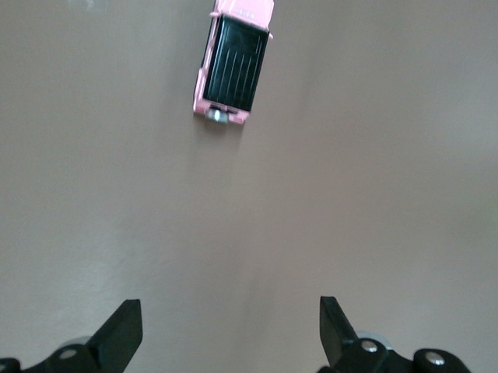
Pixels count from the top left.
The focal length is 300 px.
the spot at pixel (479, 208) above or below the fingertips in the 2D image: above
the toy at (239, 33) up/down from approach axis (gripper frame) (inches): up: 7.2
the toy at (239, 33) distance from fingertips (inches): 8.2
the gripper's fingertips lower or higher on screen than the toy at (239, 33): lower
